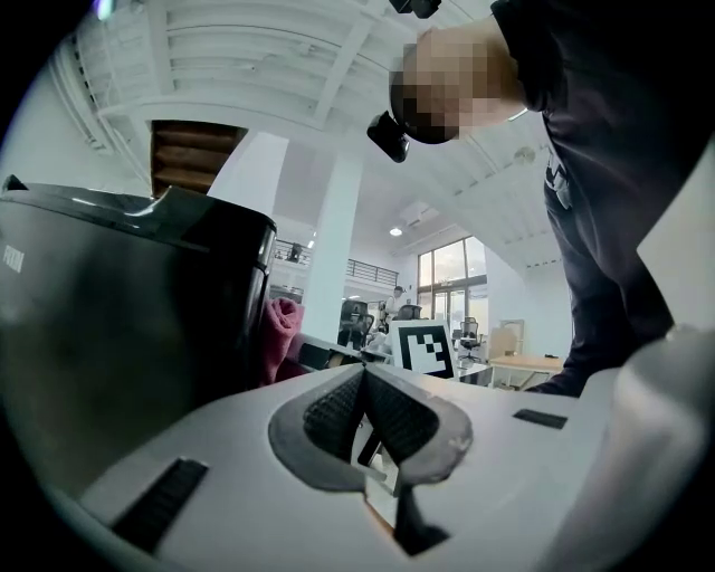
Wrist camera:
the spot at (473, 158) depth from viewpoint = 1.4 metres
the spot at (375, 164) distance to camera = 1.5 metres
depth difference (the spot at (476, 165) farther than the spot at (336, 192)) = 0.4 metres
the spot at (455, 161) distance from lens = 1.5 metres
the spot at (468, 198) range from camera = 1.9 metres
Euclidean distance the spot at (476, 165) to the spot at (336, 192) = 1.7 metres
line length the spot at (456, 184) to the spot at (375, 164) = 1.1 metres
measured depth of the spot at (456, 184) = 1.9 metres
